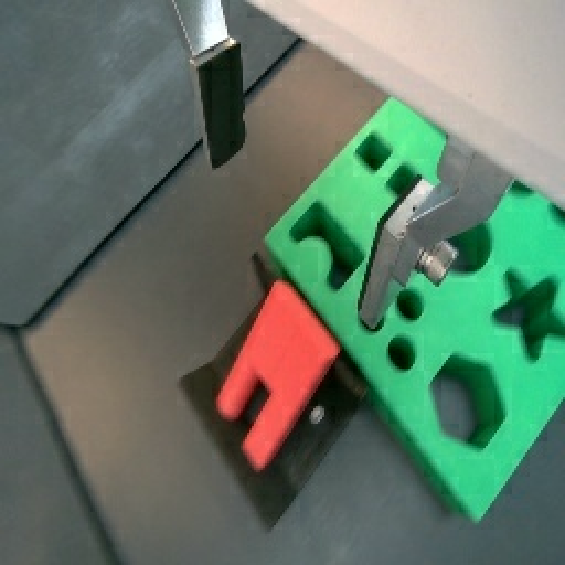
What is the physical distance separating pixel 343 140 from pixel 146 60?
0.228 meters

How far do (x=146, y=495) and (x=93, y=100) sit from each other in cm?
30.6

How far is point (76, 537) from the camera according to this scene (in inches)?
11.51

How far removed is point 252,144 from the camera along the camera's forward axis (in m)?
0.406

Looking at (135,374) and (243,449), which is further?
(135,374)

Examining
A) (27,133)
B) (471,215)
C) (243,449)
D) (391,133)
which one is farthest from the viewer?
(27,133)

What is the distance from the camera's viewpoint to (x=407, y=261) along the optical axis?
0.110 m

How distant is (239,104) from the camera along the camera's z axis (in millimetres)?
152

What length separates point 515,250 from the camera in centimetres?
28.0

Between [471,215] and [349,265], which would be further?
[349,265]

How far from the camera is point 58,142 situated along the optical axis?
0.359 meters

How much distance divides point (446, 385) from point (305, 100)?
0.283 m

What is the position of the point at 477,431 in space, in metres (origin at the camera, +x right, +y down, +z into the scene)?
(0.167, 0.093, 0.282)

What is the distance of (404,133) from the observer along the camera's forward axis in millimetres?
325

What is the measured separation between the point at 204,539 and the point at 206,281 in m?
0.182

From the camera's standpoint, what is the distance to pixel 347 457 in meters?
0.299

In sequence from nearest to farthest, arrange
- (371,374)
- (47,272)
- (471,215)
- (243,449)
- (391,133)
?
(471,215) → (371,374) → (243,449) → (391,133) → (47,272)

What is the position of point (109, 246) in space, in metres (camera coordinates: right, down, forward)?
(-0.191, -0.031, 0.393)

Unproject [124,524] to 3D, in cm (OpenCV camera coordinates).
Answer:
(-13.6, 16.4, 30.8)

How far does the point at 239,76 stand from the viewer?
5.73 inches

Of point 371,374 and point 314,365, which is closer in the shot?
point 314,365

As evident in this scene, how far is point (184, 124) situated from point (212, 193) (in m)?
0.071

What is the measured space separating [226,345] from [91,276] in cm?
17.4
